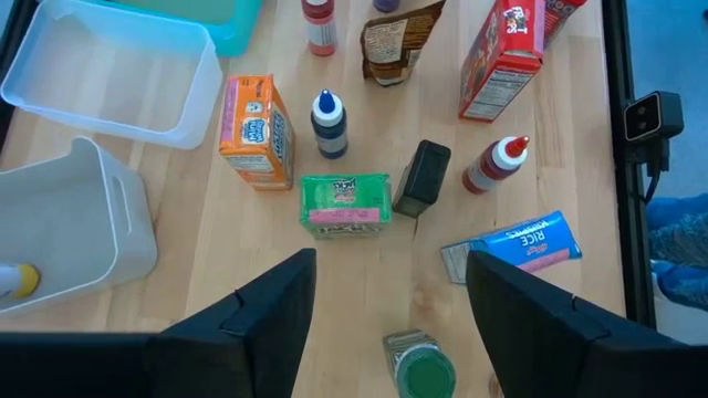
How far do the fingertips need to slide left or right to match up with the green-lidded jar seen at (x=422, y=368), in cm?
Right: 3.8cm.
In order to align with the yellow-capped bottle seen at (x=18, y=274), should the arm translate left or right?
Left.
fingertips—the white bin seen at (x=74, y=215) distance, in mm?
427mm.
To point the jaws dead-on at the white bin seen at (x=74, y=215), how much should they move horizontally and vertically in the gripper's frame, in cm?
Left: 32.3cm, down: 9.1cm.
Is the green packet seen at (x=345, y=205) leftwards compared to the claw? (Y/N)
Y.
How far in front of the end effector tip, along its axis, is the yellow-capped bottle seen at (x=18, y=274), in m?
0.207m.
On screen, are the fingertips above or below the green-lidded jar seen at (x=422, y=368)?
Above.
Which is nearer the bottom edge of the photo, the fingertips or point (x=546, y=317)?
Point (x=546, y=317).
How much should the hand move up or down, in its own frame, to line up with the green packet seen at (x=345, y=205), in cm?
Down: 4.0cm.
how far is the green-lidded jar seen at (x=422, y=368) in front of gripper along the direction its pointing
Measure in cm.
11.2cm.
